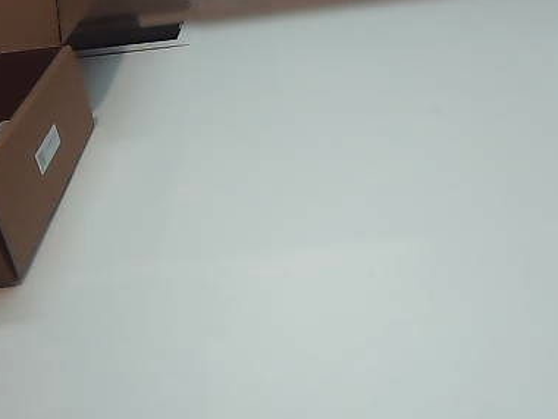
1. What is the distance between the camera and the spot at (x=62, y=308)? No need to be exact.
13 inches
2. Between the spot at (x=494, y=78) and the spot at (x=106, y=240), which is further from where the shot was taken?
the spot at (x=494, y=78)
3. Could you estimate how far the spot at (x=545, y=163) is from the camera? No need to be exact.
15 inches
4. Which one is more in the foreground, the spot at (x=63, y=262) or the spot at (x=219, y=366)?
the spot at (x=219, y=366)
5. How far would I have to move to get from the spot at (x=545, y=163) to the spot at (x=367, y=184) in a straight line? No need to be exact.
4 inches
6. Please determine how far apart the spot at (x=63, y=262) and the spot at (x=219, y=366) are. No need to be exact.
5 inches
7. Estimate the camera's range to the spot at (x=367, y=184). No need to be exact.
15 inches
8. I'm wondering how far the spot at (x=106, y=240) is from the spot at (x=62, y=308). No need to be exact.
2 inches
